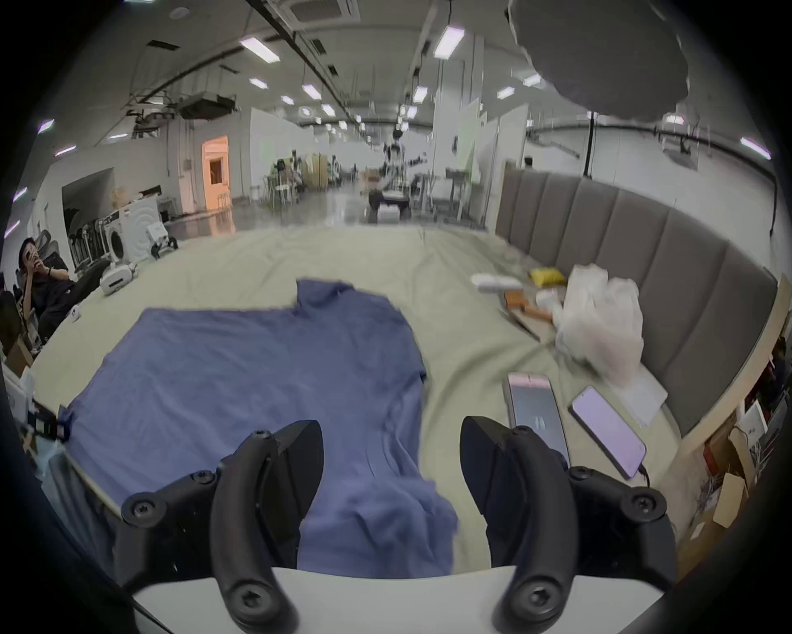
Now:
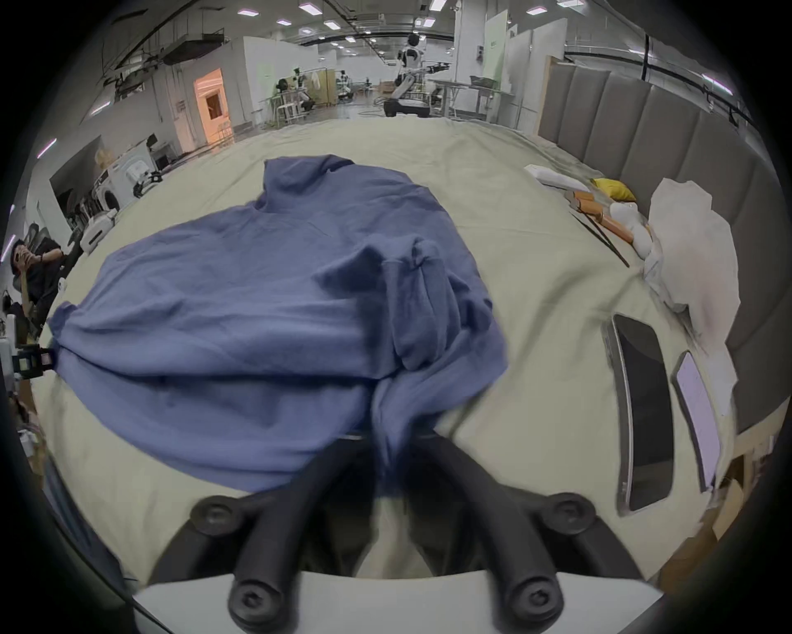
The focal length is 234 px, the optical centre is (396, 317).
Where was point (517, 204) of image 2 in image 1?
[457, 312]
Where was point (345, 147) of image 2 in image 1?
[345, 263]
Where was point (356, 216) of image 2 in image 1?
[359, 328]
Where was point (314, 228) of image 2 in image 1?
[335, 334]
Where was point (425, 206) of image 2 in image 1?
[398, 322]
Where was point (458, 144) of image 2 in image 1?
[425, 261]
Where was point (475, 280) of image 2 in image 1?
[420, 364]
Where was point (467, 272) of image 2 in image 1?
[417, 361]
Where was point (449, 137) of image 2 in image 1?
[419, 253]
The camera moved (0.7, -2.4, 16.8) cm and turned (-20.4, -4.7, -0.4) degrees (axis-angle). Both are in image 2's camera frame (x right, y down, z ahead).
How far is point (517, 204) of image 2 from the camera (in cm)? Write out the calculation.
In image 1: (457, 312)
Lens distortion: too large to triangulate
Estimated depth ≈ 24.7 cm
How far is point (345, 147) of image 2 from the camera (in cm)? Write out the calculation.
In image 1: (345, 263)
Lens distortion: too large to triangulate
Estimated depth ≈ 37.9 cm
